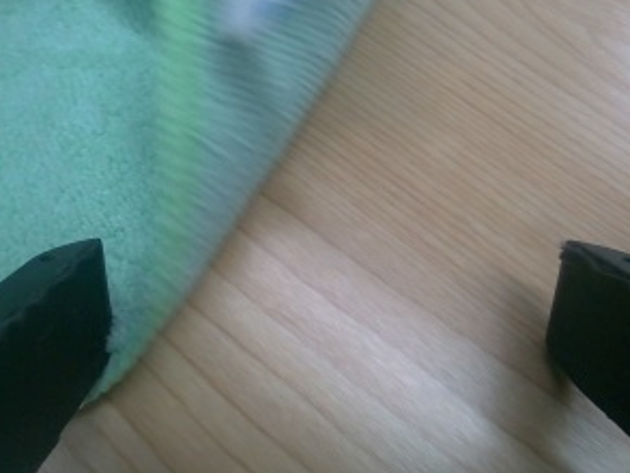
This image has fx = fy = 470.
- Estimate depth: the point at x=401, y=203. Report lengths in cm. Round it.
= 11
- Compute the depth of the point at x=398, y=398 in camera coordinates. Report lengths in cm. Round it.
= 9
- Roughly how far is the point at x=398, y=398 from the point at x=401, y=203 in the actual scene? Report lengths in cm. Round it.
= 4
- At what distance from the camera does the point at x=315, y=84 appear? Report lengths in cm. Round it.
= 12
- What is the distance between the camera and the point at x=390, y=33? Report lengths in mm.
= 136
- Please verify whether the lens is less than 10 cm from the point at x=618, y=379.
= yes
